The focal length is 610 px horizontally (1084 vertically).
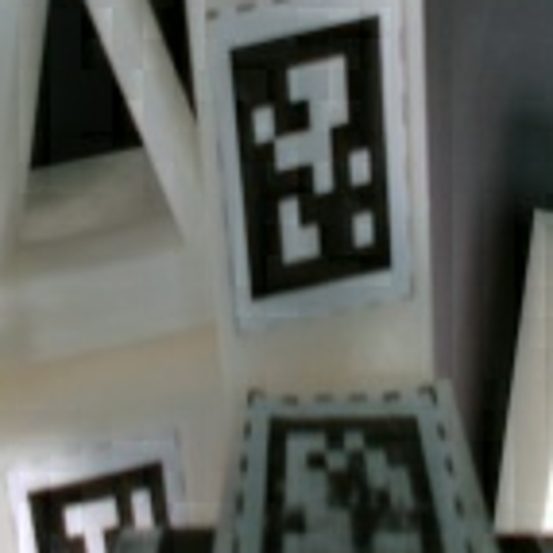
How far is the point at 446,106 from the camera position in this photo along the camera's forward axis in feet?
0.598

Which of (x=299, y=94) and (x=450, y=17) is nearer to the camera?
(x=299, y=94)

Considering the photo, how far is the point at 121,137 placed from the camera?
18.4 centimetres

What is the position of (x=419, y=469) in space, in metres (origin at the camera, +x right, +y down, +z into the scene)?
(0.017, 0.013, 0.070)

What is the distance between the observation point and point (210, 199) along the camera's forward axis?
82 mm

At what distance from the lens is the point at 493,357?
19.9 cm

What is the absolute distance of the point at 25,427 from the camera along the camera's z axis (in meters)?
0.093

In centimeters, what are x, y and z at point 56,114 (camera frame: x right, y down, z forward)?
(-6.4, -2.7, 18.2)

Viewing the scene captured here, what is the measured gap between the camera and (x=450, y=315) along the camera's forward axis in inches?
7.70

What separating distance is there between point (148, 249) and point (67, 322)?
0.015 metres

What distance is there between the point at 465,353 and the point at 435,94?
0.050 metres

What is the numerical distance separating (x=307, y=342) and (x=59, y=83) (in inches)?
4.77

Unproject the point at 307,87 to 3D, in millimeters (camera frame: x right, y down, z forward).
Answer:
(4, -14, 79)

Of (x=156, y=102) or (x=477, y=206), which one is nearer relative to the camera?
(x=156, y=102)

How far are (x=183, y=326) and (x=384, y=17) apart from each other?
0.134ft

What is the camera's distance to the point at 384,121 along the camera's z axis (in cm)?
8.0

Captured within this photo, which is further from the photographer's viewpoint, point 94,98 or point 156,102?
point 94,98

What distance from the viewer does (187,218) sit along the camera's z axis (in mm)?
92

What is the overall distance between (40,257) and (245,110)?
40 millimetres

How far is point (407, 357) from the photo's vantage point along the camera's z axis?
0.283ft
